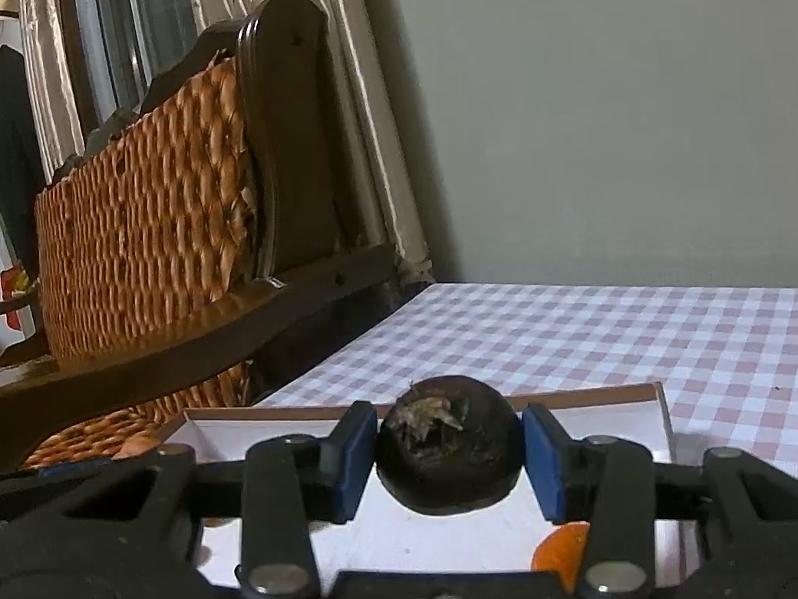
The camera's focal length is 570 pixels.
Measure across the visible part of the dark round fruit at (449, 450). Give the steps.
Real size ≈ 3.4 cm
Edges: (442, 376), (455, 513)
Size in pixels = √((455 - 442)² + (513 - 376)²) = 138 px
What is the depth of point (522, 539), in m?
0.258
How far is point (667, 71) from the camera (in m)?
0.486
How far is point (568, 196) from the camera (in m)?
0.604
